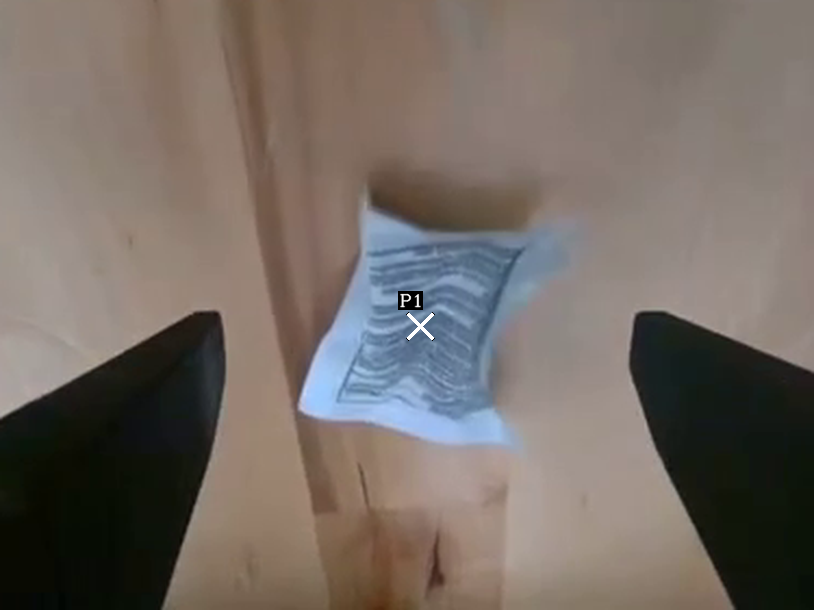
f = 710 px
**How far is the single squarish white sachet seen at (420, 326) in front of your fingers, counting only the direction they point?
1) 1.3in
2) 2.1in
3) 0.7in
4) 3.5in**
3

